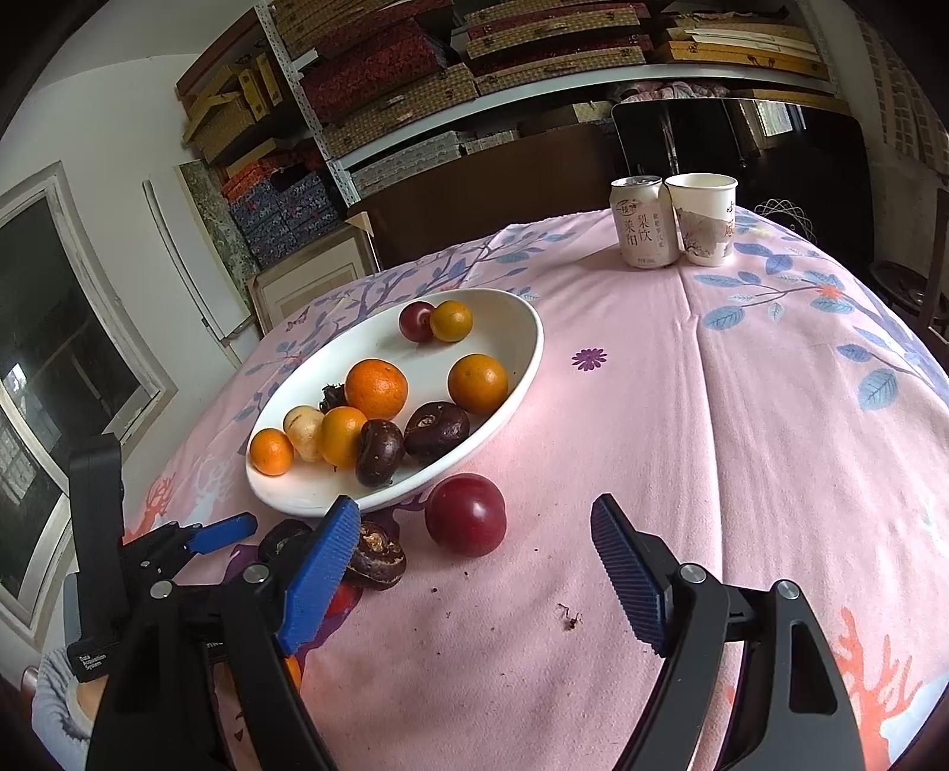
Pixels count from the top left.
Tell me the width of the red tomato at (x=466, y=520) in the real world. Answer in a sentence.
To fit around the red tomato at (x=466, y=520), the fingers should spread 3.7 cm.
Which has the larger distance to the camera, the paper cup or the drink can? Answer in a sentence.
Comparing how far the paper cup and the drink can are from the camera, the farther is the drink can.
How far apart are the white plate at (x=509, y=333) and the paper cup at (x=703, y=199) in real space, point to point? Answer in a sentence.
Going straight from the white plate at (x=509, y=333) to the paper cup at (x=703, y=199) covers 21.8 cm.
